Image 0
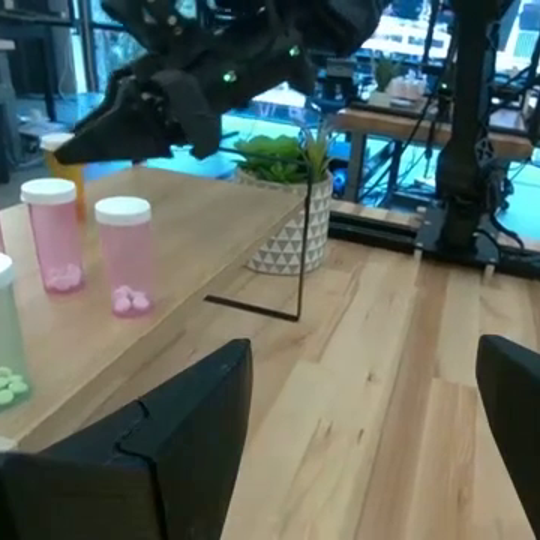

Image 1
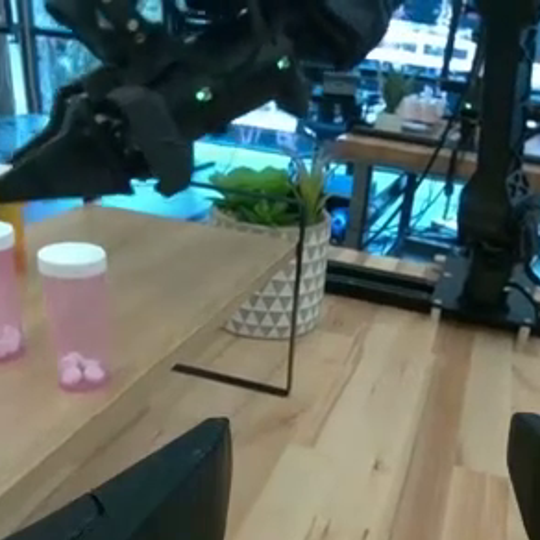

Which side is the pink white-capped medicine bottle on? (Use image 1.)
left
